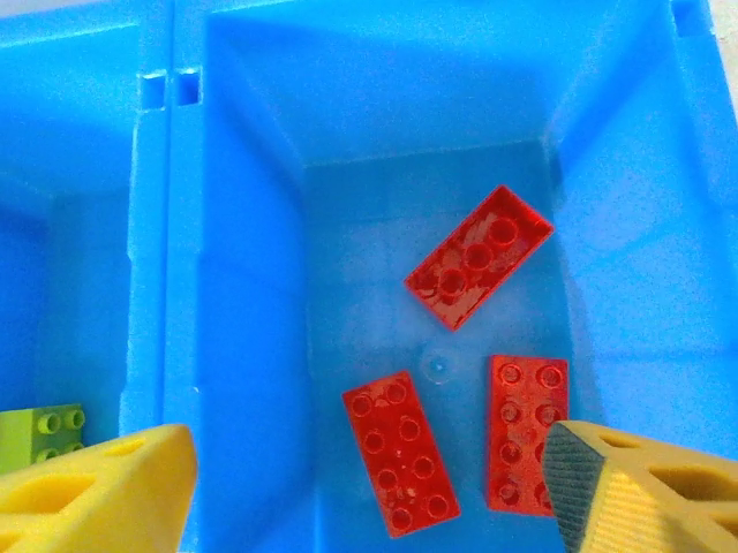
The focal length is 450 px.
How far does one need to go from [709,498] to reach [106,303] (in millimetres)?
265

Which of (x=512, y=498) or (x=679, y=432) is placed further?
(x=512, y=498)

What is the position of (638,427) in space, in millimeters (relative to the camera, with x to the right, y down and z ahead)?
(97, 53, 158)

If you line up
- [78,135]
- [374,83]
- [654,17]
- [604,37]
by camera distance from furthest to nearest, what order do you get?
[78,135], [374,83], [604,37], [654,17]

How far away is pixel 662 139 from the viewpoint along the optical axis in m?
0.133

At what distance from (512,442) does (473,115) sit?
144mm

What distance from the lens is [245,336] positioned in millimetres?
153

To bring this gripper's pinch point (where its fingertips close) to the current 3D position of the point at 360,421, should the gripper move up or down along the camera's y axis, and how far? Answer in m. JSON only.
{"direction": "down", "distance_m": 0.028}

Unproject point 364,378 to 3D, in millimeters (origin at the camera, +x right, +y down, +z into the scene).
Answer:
(1, 49, 220)

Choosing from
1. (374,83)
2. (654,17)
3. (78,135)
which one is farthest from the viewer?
(78,135)

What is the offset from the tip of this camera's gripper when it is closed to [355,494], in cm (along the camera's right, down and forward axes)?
(-0.5, 6.7, 11.9)

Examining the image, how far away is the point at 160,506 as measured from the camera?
7.9 cm

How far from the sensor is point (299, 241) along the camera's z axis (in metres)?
0.225

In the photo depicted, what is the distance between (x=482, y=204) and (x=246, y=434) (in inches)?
5.52

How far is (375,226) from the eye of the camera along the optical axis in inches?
9.18

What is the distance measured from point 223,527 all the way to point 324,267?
133 millimetres

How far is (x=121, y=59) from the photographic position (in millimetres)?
159

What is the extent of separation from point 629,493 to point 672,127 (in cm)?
10.9

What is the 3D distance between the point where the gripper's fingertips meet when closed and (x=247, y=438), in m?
0.068

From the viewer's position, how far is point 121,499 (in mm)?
67

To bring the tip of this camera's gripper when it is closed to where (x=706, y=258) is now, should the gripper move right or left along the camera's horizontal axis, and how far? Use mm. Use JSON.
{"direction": "right", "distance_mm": 89}

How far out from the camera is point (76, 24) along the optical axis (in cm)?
15.0

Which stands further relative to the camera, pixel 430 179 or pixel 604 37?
pixel 430 179

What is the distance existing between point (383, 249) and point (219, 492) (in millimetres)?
138

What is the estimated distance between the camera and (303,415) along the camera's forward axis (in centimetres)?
20.7

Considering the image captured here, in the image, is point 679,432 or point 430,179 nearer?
point 679,432

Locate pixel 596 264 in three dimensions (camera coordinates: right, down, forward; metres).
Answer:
(0.094, -0.006, 0.182)
